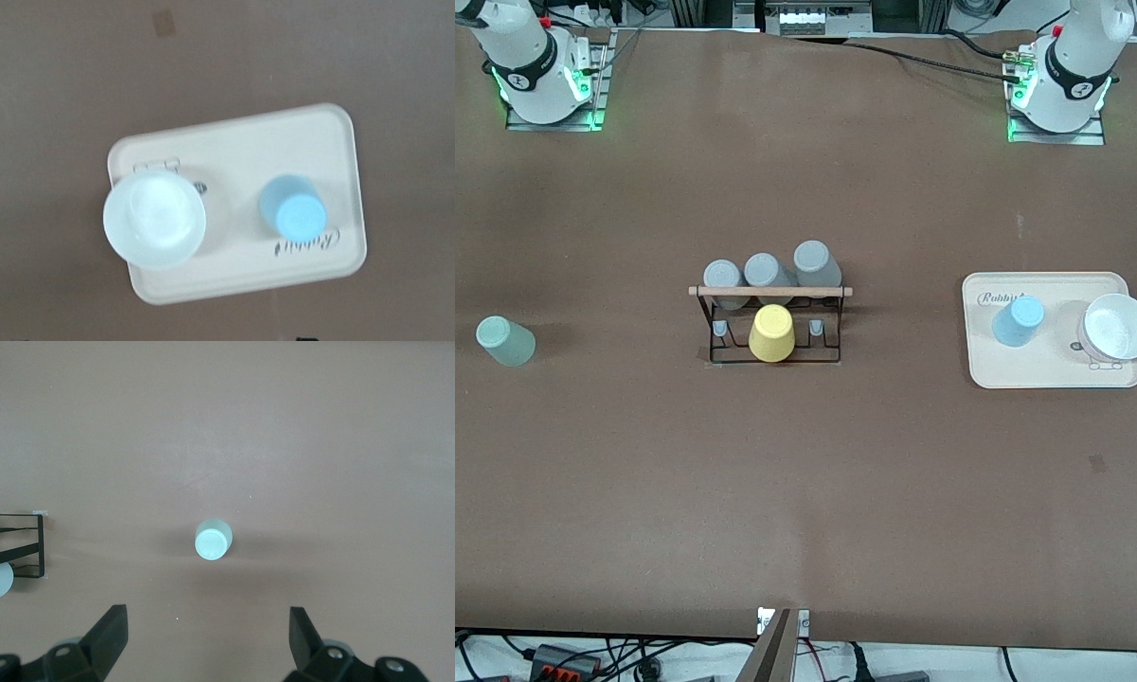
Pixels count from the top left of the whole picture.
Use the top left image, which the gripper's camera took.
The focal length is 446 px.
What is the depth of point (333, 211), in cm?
56.7
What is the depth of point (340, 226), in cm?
57.0
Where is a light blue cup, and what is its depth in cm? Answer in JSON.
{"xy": [292, 211], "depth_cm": 47.7}
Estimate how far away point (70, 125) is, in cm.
56.0
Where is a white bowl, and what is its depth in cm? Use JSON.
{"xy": [154, 222], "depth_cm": 55.9}
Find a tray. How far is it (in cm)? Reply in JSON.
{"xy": [328, 141], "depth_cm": 55.2}
